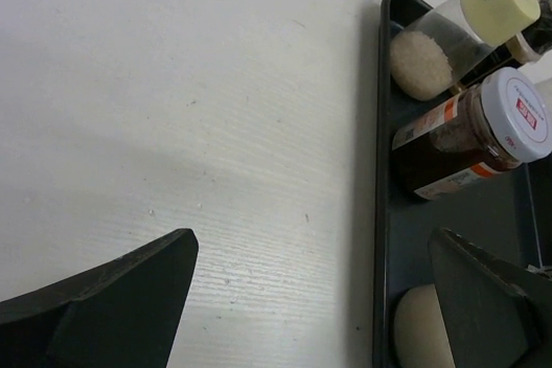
How far is the pale lid at x=513, y=106 displaced sideways from the gripper fingers? (in metres) Round it. Leave out the unit. Positive means right. +0.12
Relative to my gripper, is the rimmed glossy black tray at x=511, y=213 on the left or the right? right
Does the TCP fall short of the pale lid at x=513, y=106 after 0.048 m along its heading? yes
Tell me the along-axis distance from the gripper's tips to the rimmed glossy black tray. (in metres) Round it. Leave out the unit. 0.15
